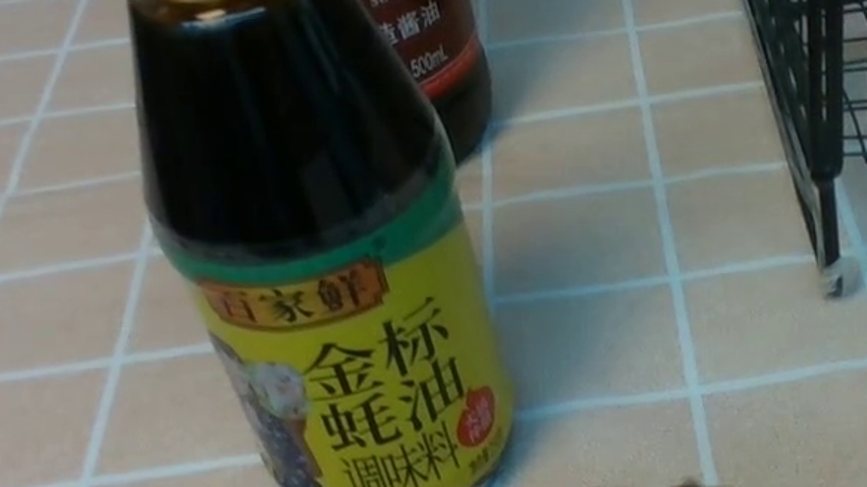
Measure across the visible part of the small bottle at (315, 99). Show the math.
True span ≈ 4.6 cm
Edges: (140, 142), (411, 76)
Span in pixels = √((411 - 140)² + (142 - 76)²) = 279 px
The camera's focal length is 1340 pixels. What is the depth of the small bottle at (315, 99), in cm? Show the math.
Distance = focal length × true span / span in pixels = 1340 × 4.6 / 279 = 22.1 cm
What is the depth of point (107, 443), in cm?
30.8
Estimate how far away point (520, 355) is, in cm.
31.8
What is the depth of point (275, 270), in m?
0.226
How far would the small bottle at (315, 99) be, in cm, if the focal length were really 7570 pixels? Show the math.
Distance = focal length × true span / span in pixels = 7570 × 4.6 / 279 = 124.8 cm
